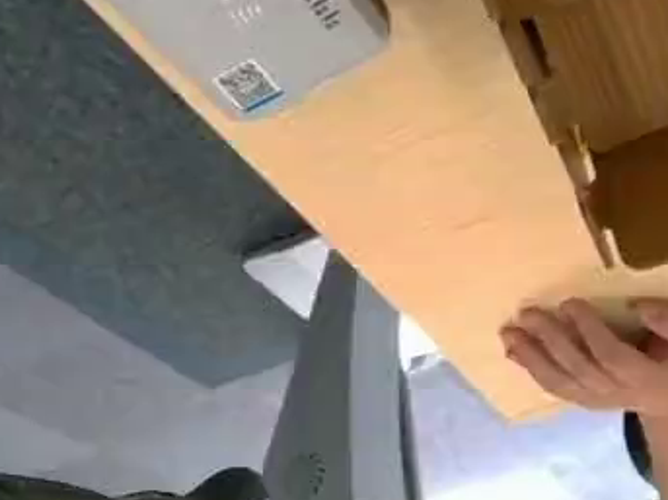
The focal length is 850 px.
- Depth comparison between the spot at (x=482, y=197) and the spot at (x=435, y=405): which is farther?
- Between the spot at (x=482, y=197) and the spot at (x=435, y=405), the object deeper in the scene is the spot at (x=435, y=405).
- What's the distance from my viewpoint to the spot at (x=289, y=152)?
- The distance between the lens and the spot at (x=289, y=152) is 0.46 m.
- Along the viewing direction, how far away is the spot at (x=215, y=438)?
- The camera is separated from the spot at (x=215, y=438) by 2.46 m.
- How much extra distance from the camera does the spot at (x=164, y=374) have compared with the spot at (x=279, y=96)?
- Behind the spot at (x=279, y=96), at a greater camera distance, sits the spot at (x=164, y=374), by 1.75 m.
